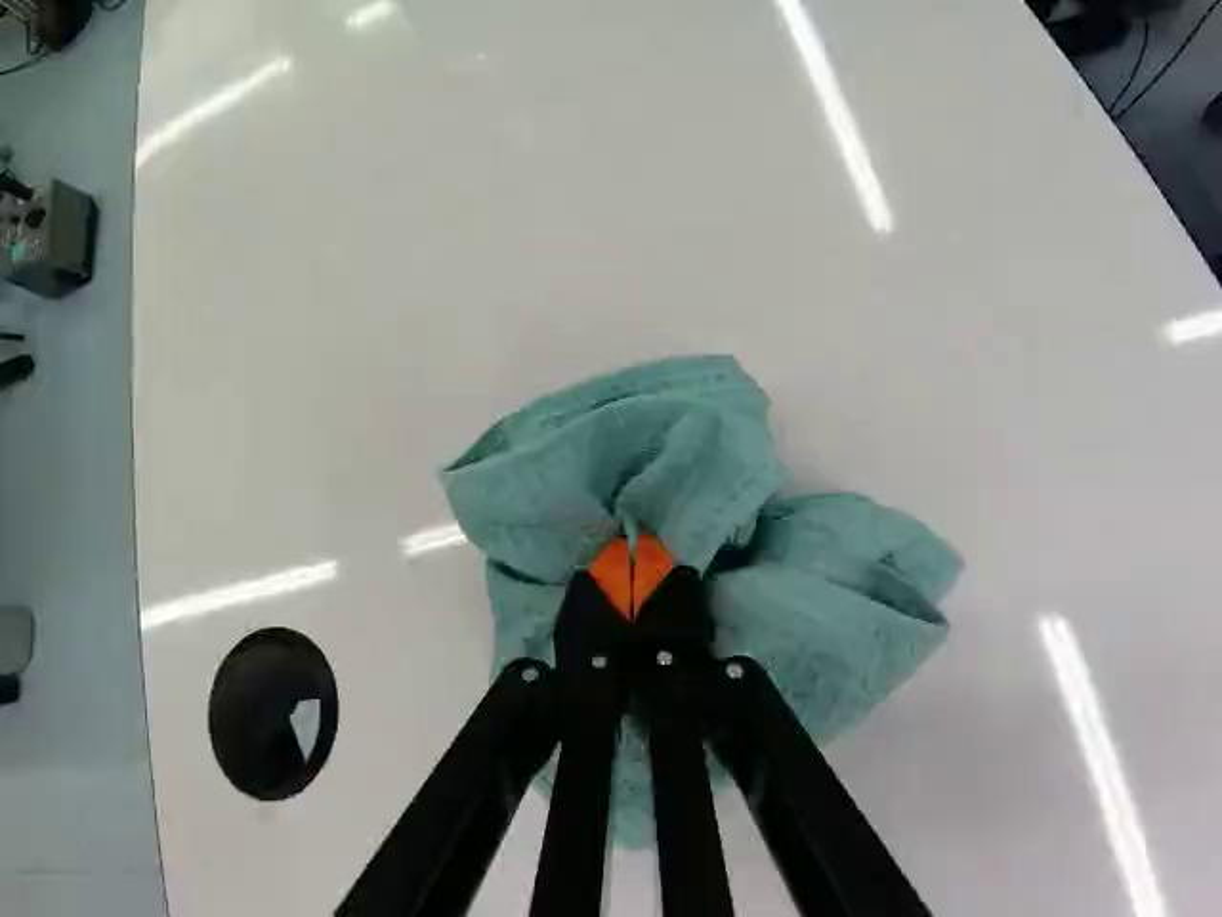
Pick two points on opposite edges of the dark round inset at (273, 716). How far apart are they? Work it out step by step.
Actual size ~ 8.7 cm
Endpoints: (273, 627), (273, 799)
Size in pixels = 799 - 627 = 172 px
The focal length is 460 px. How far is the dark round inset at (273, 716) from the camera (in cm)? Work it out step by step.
Depth = focal length * actual size / size in pixels = 460 * 8.7 / 172 = 23.3 cm
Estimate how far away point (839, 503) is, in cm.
18.7
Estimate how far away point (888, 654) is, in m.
0.16
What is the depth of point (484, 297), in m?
0.25
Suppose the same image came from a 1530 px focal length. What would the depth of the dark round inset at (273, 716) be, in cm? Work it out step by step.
Depth = focal length * actual size / size in pixels = 1530 * 8.7 / 172 = 77.4 cm
